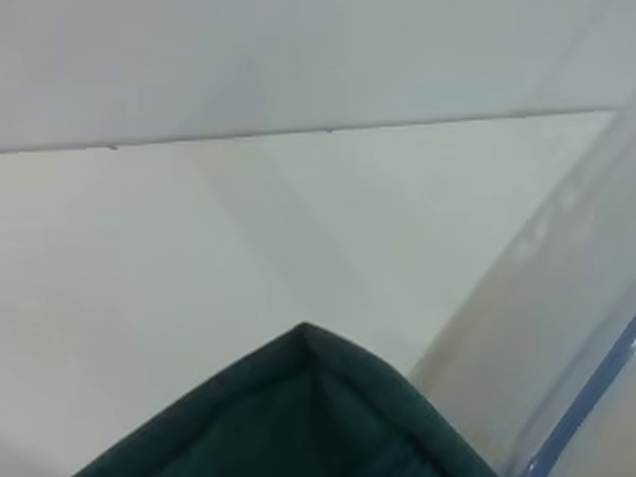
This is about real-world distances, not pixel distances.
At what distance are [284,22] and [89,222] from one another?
119 millimetres

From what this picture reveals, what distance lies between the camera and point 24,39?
0.463m

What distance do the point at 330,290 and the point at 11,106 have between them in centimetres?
15.3

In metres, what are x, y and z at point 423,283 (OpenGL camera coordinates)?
(0.049, -0.021, -0.592)

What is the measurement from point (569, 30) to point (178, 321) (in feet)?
1.051

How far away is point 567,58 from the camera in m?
0.731

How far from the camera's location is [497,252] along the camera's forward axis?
645 mm

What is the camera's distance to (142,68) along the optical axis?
1.690 feet

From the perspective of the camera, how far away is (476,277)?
0.619 meters

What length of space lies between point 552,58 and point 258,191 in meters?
0.227

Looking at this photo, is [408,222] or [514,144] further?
[514,144]

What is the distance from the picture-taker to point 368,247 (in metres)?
0.590

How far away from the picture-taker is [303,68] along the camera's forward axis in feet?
1.905

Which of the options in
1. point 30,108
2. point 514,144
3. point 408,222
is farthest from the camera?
point 514,144

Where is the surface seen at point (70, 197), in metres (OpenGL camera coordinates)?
(-0.096, 0.016, -0.511)

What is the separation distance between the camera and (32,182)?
505mm

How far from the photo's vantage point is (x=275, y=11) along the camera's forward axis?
536mm

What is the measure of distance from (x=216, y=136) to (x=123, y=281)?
114 mm

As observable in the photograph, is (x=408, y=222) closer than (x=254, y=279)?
No

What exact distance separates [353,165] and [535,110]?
7.02 inches

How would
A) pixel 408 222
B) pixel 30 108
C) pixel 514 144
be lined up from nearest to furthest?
1. pixel 30 108
2. pixel 408 222
3. pixel 514 144

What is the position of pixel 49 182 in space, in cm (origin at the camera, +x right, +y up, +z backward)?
(-10.4, 2.1, -51.0)
